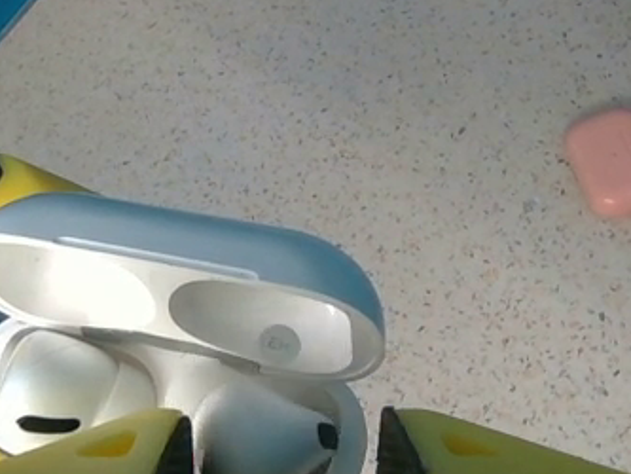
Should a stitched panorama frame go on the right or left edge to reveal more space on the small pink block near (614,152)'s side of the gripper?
Right.
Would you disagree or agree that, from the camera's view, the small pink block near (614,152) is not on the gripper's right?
Disagree.
